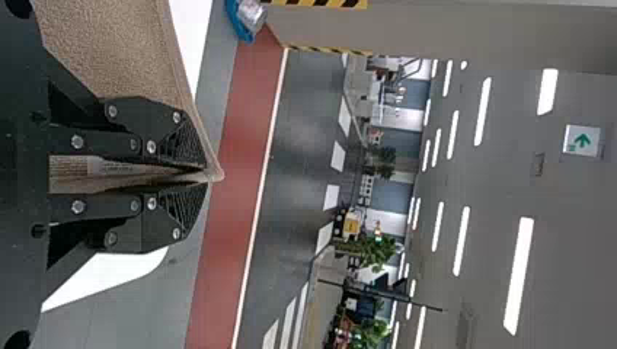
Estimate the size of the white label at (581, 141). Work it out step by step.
Actual span ≈ 22.7 cm
Opposite edges: (580, 155), (583, 126)
Apparent span = √((583 − 580)² + (155 − 126)²) = 29 px
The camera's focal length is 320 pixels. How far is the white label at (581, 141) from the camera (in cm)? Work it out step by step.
Distance from the camera = focal length × actual span / apparent span = 320 × 22.7 / 29 = 250.5 cm
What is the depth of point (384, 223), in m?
15.00
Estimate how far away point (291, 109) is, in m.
3.53
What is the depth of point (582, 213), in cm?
253.5
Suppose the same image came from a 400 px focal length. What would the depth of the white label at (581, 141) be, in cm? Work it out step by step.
Distance from the camera = focal length × actual span / apparent span = 400 × 22.7 / 29 = 313.1 cm
